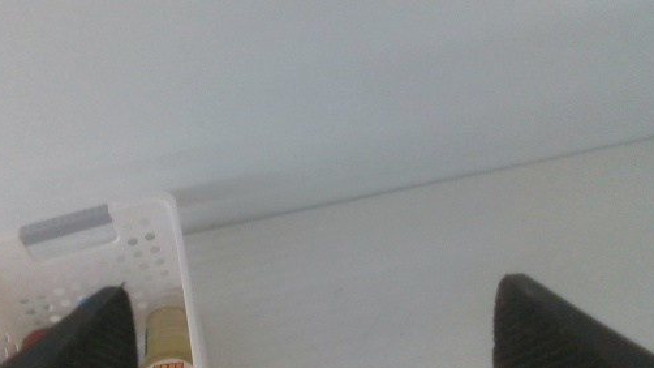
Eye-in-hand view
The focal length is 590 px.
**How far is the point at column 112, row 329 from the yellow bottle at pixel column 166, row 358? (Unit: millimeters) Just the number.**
409

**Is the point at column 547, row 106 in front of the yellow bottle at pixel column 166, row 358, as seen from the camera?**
No.

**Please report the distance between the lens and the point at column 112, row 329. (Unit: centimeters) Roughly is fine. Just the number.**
10

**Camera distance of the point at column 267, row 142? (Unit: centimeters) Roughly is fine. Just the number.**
61

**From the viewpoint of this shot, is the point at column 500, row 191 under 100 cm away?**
Yes.

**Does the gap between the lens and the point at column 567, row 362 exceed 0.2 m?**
No.

